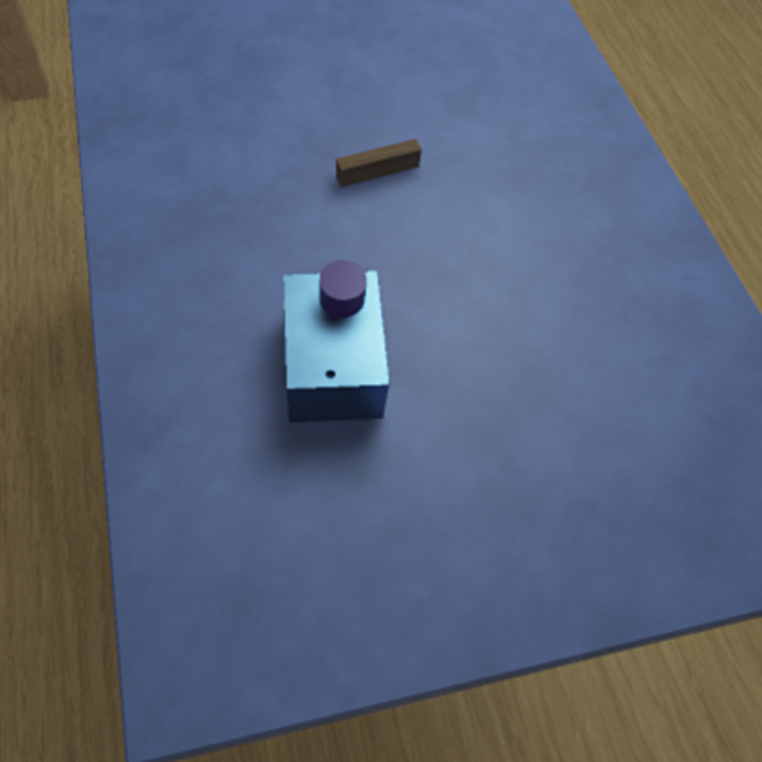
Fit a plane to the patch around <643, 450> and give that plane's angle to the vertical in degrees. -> approx. 90 degrees
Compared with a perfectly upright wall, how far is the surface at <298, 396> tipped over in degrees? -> approx. 2 degrees
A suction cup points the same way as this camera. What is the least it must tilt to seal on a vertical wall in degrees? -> approx. 61 degrees
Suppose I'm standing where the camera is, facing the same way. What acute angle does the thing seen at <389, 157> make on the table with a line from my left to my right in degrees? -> approx. 22 degrees
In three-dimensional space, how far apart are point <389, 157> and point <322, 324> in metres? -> approx. 0.216 metres
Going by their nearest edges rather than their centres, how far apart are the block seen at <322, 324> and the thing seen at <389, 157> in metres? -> approx. 0.140 metres
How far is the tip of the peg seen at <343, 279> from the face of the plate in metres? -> approx. 0.025 metres
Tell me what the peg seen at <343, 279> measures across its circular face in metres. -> approx. 0.036 metres
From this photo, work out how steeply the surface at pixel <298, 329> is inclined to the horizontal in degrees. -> approx. 0 degrees
